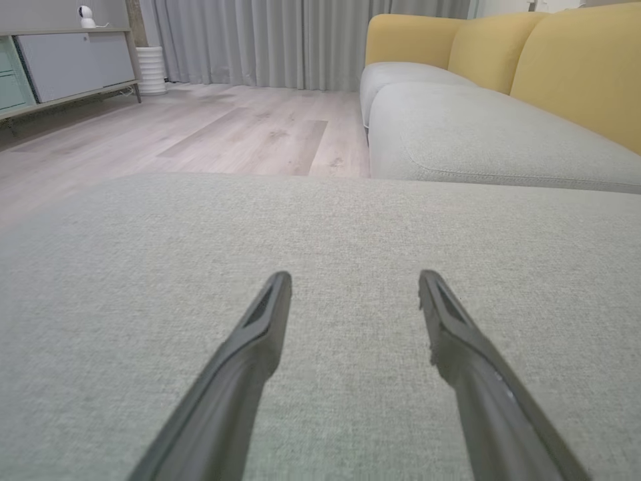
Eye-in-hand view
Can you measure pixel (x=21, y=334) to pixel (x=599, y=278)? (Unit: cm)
37.8 cm
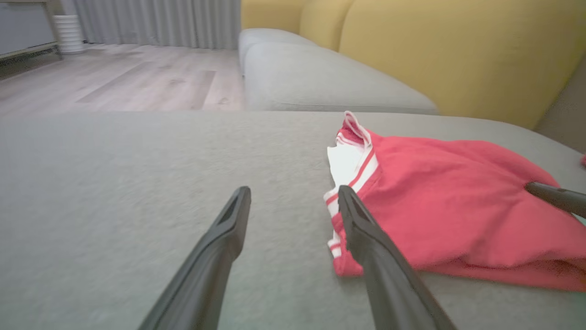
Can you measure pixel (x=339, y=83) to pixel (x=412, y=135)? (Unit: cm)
39.2 cm
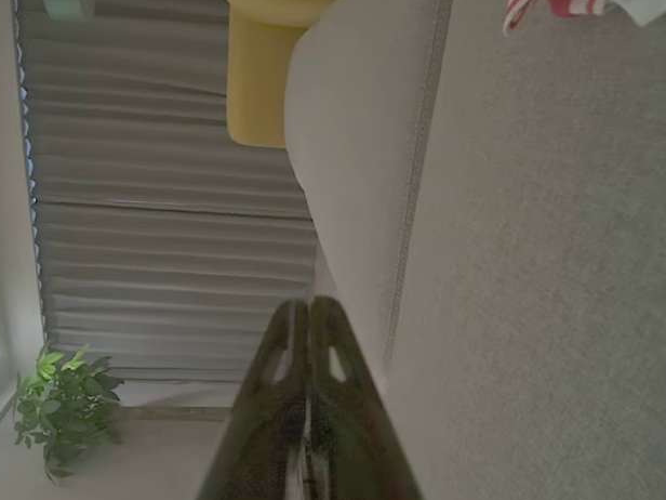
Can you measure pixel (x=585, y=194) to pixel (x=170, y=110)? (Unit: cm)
365.5 cm
